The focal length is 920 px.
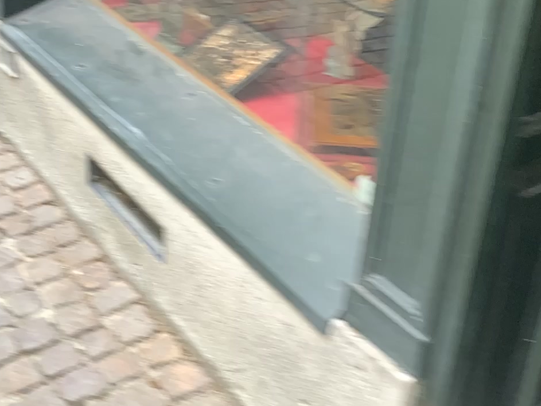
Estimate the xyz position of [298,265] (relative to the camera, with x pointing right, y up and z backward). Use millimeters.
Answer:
(49, -111, -1643)

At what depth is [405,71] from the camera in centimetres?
128

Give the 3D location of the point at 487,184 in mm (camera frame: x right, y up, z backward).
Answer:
(303, 27, -1281)

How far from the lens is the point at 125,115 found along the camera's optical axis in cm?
209

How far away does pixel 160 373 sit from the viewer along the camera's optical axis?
1976 mm

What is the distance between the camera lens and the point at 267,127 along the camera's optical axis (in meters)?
2.08

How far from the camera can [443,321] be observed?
1440mm

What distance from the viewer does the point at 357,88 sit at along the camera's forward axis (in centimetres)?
219

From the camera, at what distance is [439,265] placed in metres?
1.36

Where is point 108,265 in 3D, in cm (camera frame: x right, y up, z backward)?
(-40, -15, -228)

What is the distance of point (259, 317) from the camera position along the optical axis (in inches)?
66.6

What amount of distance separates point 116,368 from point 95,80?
70cm

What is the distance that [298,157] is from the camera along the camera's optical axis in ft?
6.44
